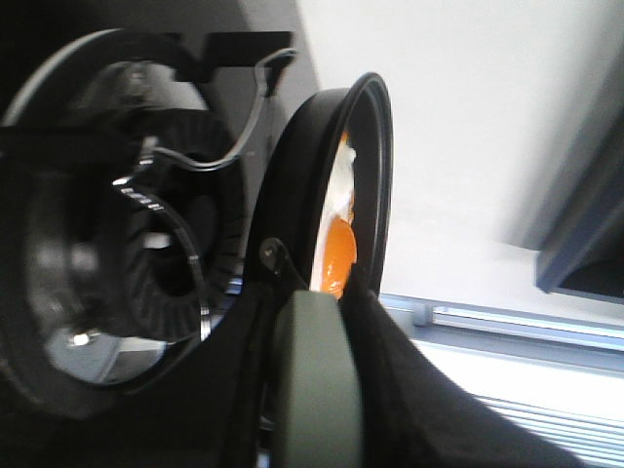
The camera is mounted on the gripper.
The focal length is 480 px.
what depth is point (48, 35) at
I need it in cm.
around 18.6 cm
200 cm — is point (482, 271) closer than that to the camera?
yep
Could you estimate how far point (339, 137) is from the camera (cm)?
around 17.4 cm
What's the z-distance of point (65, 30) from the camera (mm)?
around 195 mm
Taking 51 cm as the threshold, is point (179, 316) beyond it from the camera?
nope
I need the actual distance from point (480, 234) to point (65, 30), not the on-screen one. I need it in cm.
around 69.7 cm
